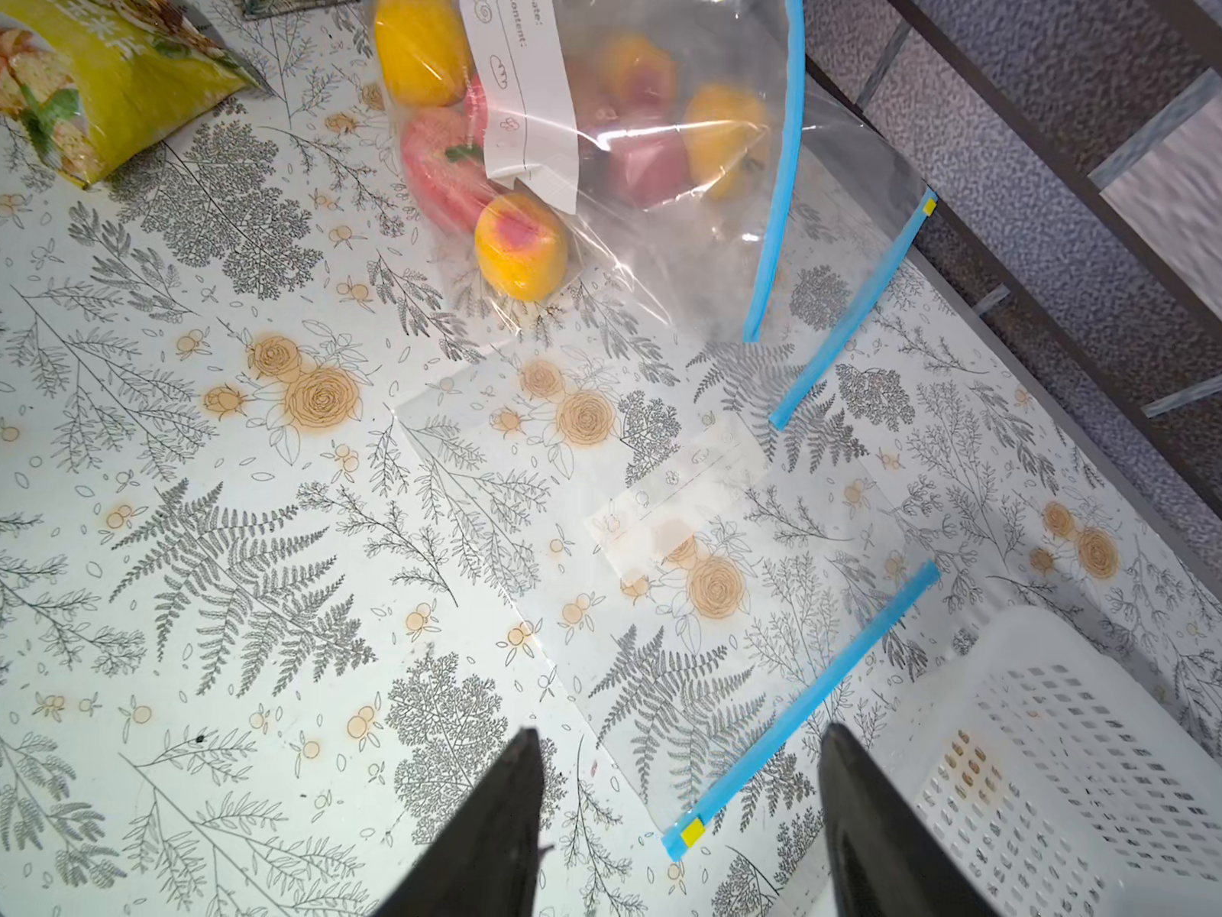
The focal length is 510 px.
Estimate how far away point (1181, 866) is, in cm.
33.1
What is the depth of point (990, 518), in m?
0.423
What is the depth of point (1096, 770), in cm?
33.2
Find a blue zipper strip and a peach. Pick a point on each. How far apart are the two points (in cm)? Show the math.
Blue zipper strip: pixel (681, 835), depth ≈ 31.1 cm
Peach: pixel (518, 231), depth ≈ 33.4 cm
Difference across the image ≈ 36.7 cm
Depth difference = 33.4 − 31.1 = 2.3 cm
Distance = √(difference across the image² + depth difference²) = √(36.7² + 2.3²) = 36.8 cm
